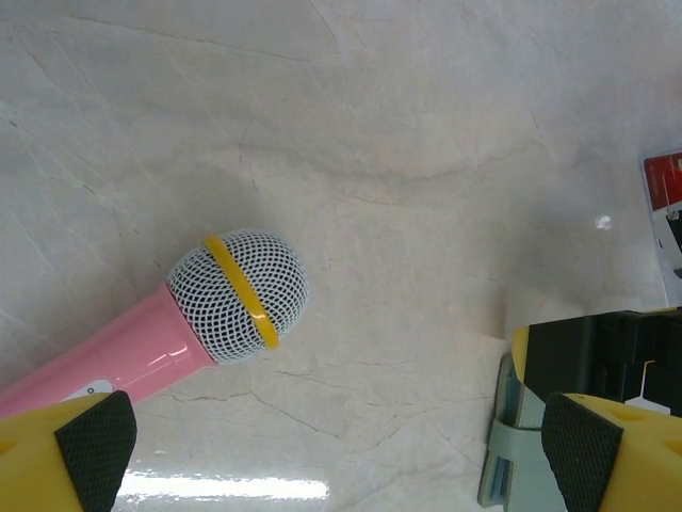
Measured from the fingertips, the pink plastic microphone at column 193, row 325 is 7.5 centimeters away.
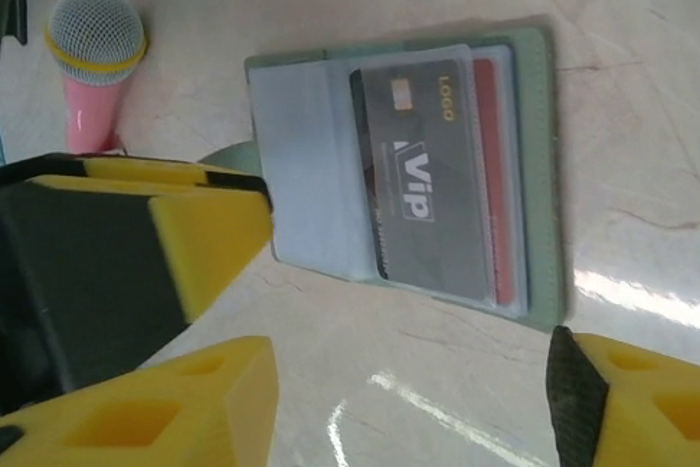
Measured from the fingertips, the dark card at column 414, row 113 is 12.3 centimeters away.
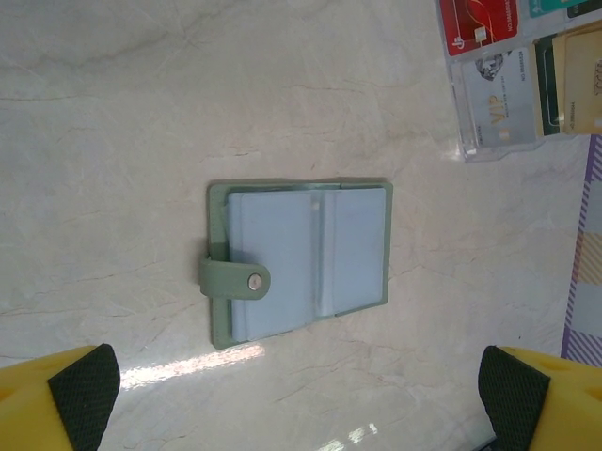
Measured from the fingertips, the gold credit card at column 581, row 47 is 37.8 centimeters away.
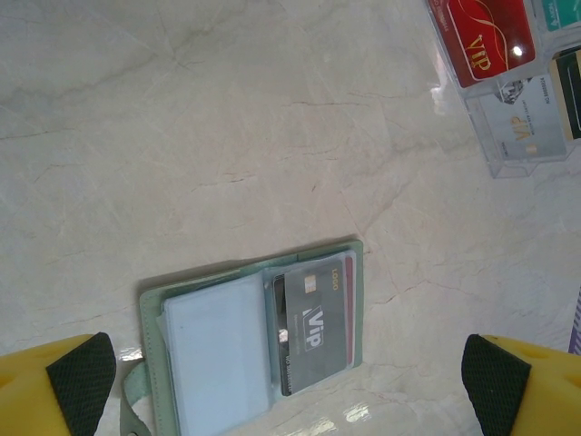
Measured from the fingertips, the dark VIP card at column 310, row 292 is 14.5 centimeters away.
